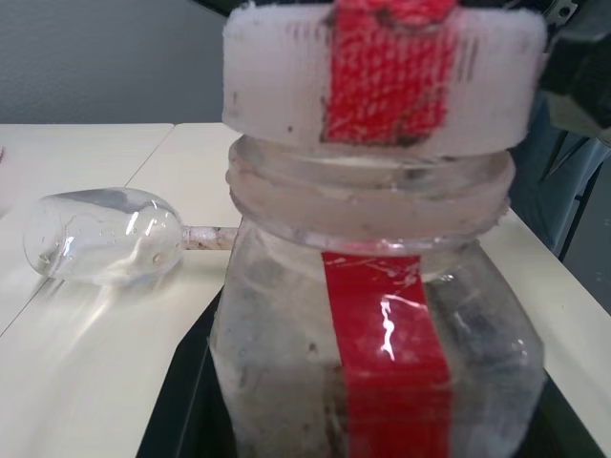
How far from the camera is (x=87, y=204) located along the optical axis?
0.25 meters

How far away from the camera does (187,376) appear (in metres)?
0.06

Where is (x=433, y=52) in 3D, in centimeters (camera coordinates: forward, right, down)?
(8.1, 2.8, -3.9)

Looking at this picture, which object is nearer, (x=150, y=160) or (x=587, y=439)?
(x=587, y=439)

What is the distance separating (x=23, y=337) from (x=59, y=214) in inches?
3.21

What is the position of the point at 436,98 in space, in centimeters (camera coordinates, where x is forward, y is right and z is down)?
(8.7, 3.0, -3.0)

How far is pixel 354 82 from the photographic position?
0.09 m

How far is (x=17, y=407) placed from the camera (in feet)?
0.65

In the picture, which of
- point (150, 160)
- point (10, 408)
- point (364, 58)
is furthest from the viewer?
point (150, 160)

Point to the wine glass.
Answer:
[106, 238]

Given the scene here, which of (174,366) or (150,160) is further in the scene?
(150,160)

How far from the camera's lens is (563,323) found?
0.25 metres

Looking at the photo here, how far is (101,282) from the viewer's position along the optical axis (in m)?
0.26

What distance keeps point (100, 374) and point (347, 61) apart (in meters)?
0.22

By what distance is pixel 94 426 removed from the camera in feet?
0.62

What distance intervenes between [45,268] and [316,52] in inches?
9.96

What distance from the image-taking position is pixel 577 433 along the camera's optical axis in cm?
6.1

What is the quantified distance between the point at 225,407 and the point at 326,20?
81 mm
